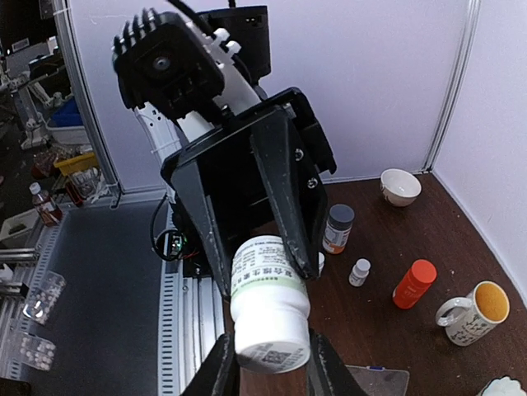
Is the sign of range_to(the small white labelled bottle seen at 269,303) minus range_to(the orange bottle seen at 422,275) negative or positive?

Negative

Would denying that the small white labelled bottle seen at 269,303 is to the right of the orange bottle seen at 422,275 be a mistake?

No

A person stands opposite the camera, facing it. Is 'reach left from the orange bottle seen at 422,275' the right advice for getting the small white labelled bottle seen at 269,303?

No

